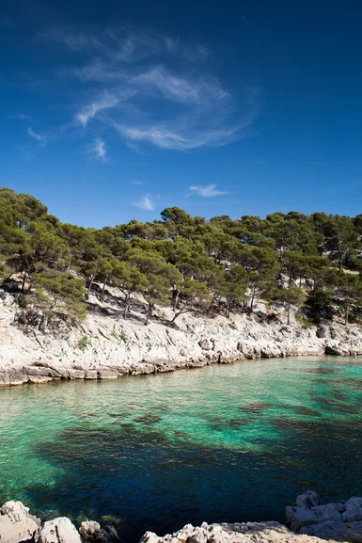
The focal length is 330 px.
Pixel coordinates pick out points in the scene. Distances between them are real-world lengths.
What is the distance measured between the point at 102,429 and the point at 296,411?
12.3 m

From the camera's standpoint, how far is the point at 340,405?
23167 millimetres

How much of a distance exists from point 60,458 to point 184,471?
5216 mm

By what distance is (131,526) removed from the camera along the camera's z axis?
946 centimetres

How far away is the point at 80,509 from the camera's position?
33.5 feet

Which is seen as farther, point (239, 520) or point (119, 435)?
point (119, 435)

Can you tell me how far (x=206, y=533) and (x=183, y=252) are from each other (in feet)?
170

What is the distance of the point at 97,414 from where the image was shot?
1984cm

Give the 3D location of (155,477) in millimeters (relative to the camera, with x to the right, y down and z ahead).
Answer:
(-951, 7695, 12361)

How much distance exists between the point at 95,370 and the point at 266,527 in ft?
82.5

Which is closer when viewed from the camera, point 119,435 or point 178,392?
point 119,435

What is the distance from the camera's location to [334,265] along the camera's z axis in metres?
74.1

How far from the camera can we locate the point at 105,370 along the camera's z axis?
31799 mm

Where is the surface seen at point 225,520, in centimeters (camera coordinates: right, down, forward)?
(130, 736, 979)

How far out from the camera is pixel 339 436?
17.0 m

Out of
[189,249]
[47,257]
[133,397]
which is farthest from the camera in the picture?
[189,249]

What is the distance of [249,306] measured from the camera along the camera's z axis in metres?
64.6

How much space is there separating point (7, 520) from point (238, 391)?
20796 millimetres

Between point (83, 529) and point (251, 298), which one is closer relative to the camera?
point (83, 529)

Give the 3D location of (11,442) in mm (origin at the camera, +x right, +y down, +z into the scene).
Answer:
(-7779, 7866, 15147)

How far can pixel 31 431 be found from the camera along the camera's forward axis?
1668 cm

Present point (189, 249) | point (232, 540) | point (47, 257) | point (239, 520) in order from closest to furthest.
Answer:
point (232, 540) → point (239, 520) → point (47, 257) → point (189, 249)

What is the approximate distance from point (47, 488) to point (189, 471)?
5154 millimetres
